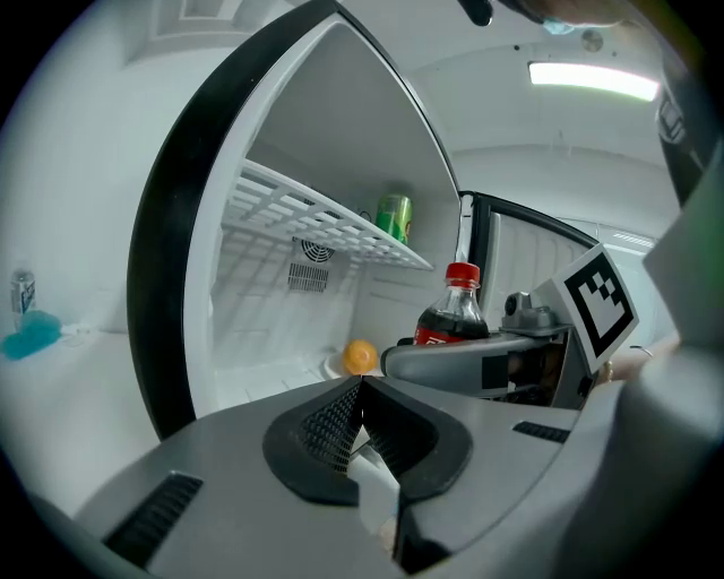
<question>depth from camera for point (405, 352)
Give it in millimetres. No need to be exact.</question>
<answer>100 millimeters</answer>
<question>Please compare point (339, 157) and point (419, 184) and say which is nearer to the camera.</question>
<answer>point (339, 157)</answer>
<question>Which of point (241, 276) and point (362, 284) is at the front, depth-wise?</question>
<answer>point (241, 276)</answer>
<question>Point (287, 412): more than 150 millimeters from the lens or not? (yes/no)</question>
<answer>no</answer>
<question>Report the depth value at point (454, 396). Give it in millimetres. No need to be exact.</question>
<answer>73 millimeters</answer>
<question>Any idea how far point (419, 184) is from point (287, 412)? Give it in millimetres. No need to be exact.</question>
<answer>371 millimeters</answer>
